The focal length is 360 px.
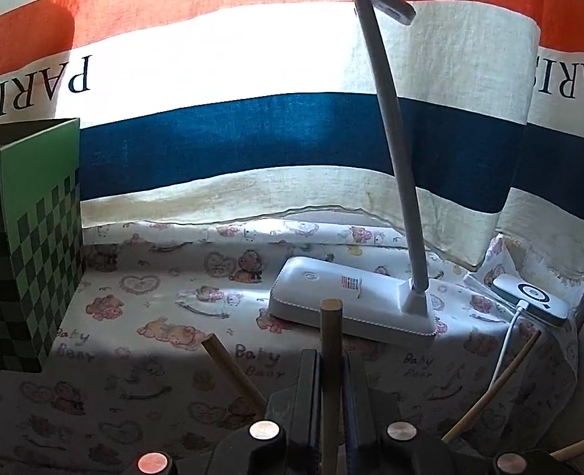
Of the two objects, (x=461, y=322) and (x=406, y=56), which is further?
(x=461, y=322)

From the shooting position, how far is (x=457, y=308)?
0.321m

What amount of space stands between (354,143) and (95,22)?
259 mm

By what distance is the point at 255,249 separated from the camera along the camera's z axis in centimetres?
32.6

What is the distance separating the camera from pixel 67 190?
0.228 meters

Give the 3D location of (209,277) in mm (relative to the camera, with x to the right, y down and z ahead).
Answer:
(-73, 34, 309)

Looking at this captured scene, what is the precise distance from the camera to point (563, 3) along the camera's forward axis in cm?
20.1

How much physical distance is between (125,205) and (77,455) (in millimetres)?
222

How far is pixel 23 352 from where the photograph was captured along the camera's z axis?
0.529 ft

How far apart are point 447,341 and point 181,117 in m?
0.290

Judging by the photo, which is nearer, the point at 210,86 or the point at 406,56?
the point at 406,56

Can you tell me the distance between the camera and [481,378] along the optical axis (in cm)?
30.9

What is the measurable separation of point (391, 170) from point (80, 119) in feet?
0.882

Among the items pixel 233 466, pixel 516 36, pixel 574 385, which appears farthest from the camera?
pixel 574 385

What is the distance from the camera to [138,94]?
26.6 cm

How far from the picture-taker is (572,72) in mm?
216

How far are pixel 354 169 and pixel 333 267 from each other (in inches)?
3.43

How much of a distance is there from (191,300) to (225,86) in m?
0.171

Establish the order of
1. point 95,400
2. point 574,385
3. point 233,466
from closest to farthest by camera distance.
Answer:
point 233,466 → point 95,400 → point 574,385

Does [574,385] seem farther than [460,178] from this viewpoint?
Yes

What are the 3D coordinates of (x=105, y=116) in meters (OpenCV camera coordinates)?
(-0.161, -0.105, 0.268)

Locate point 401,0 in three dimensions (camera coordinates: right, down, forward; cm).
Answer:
(6.9, -16.3, 19.8)

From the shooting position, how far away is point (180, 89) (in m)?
0.267
